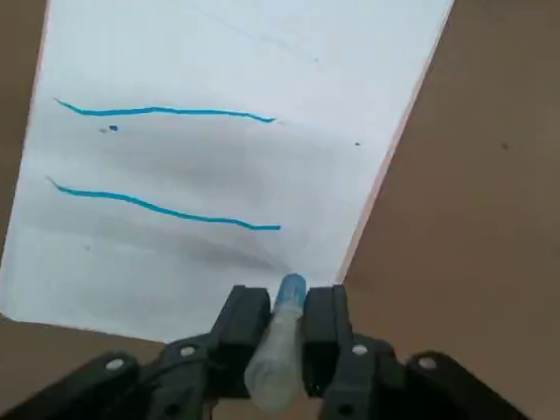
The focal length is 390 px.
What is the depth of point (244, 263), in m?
0.274
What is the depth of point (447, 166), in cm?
28.1
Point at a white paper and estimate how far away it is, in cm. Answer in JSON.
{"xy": [229, 58], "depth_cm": 23.2}
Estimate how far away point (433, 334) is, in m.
0.325
